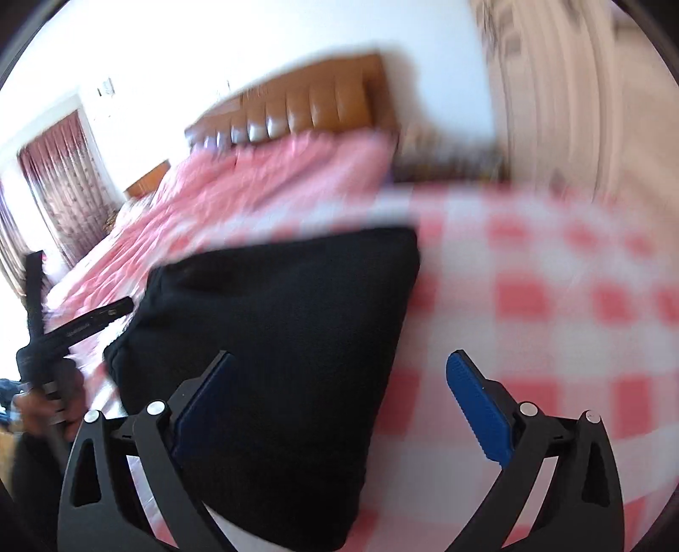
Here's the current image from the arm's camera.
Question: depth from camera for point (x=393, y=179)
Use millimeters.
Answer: 1206 millimeters

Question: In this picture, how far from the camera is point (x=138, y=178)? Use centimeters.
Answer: 239.5 centimeters

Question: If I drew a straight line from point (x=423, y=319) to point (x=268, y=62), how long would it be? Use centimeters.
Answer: 189.9 centimeters

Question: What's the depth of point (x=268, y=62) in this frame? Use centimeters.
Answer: 124.1 centimeters

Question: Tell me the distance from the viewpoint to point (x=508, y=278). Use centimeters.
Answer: 22.0 centimeters

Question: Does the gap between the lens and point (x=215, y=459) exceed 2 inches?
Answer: yep

